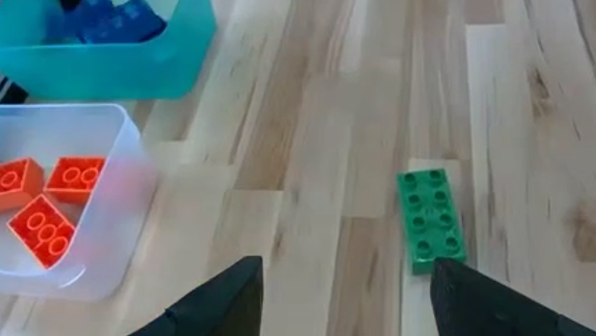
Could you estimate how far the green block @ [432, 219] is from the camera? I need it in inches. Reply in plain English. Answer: I'd say 10.4 in.
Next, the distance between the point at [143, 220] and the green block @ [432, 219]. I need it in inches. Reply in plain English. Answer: The distance is about 8.0 in.
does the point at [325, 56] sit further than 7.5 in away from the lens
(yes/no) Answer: yes
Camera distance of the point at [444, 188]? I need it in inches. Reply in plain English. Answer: 10.8 in from the camera.
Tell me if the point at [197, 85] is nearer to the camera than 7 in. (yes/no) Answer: no
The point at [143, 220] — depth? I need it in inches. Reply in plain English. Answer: Depth: 12.9 in.
